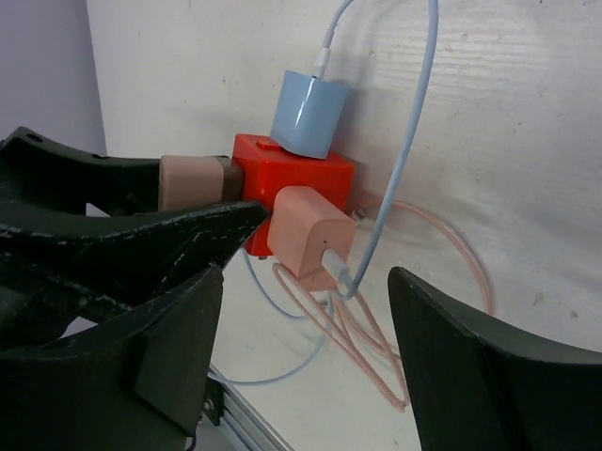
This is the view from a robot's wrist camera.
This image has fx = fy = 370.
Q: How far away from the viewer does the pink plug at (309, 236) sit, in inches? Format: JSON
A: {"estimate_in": 6.8}
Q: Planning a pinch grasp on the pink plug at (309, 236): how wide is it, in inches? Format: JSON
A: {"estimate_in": 1.8}
